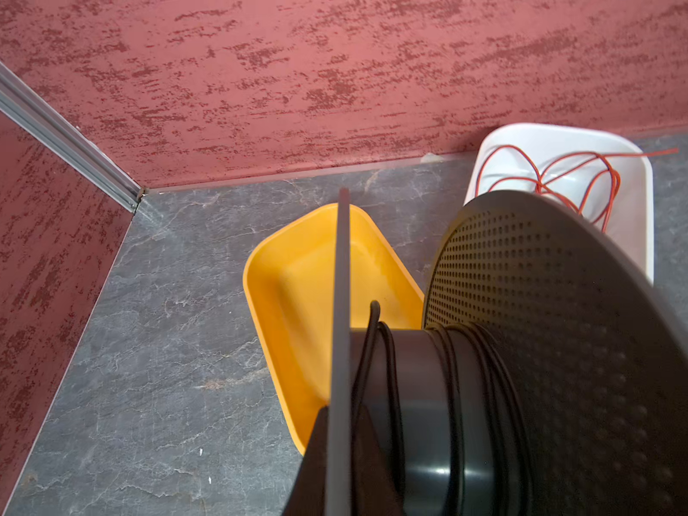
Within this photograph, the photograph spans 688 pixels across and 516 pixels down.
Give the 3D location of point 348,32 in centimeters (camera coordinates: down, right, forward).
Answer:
(-23.5, 0.5, 32.2)

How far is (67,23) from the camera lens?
1.078 ft

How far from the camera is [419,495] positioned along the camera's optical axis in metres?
0.10

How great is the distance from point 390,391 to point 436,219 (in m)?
0.33

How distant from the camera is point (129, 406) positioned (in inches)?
14.28

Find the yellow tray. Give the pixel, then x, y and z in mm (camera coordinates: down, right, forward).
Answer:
(288, 287), at (36, -75, 389)

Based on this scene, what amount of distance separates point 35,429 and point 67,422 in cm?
11.4

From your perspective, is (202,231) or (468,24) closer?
(468,24)

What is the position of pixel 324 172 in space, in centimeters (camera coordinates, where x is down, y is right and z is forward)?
(-13.0, -3.3, 47.4)

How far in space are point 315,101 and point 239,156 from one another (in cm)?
17.4

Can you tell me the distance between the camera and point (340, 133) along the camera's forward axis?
441 mm

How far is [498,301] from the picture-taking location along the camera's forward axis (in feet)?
0.38

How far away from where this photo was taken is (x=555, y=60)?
0.34 meters

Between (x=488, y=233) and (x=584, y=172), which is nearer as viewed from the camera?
(x=488, y=233)

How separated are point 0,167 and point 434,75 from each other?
0.59 m

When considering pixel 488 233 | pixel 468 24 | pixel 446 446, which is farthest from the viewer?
pixel 468 24

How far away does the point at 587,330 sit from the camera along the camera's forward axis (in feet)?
0.24

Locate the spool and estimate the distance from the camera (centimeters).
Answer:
[556,335], 8.5 centimeters

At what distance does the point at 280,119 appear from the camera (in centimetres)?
42.6
